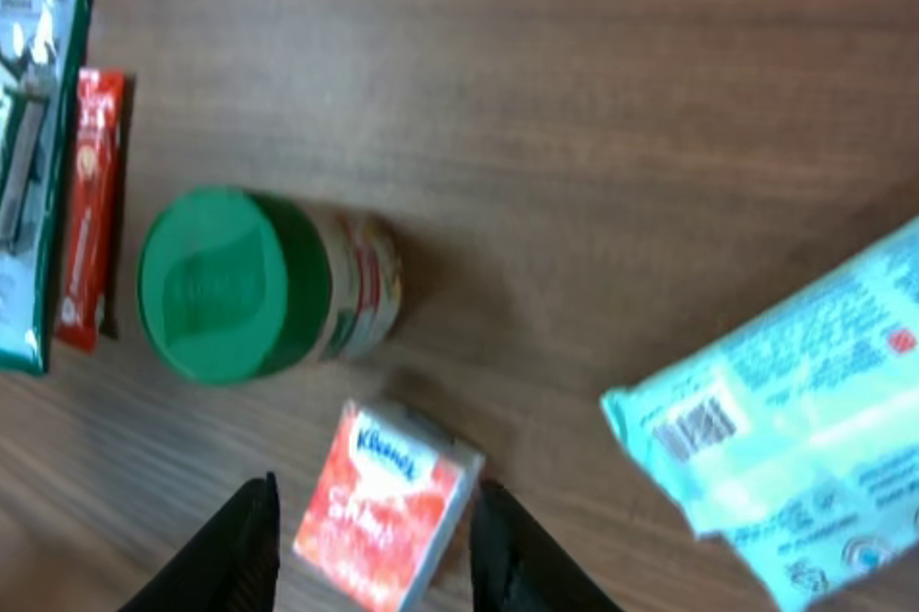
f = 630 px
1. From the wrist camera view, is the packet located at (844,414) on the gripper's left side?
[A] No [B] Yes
[A] No
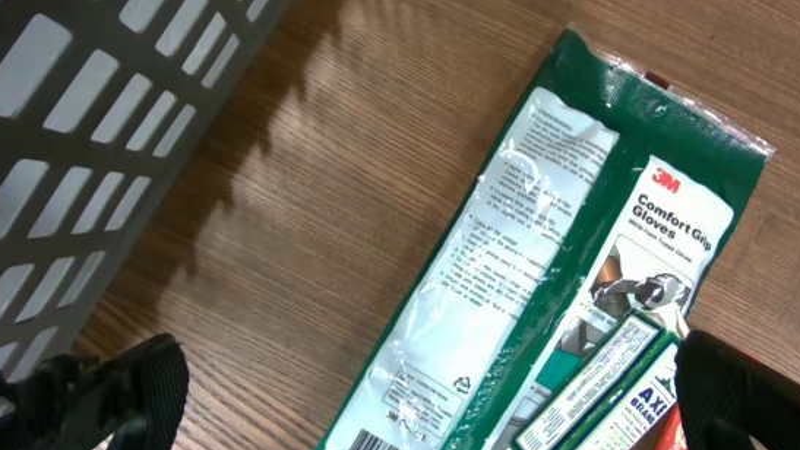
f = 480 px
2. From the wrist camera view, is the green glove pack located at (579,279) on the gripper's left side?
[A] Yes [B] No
[B] No
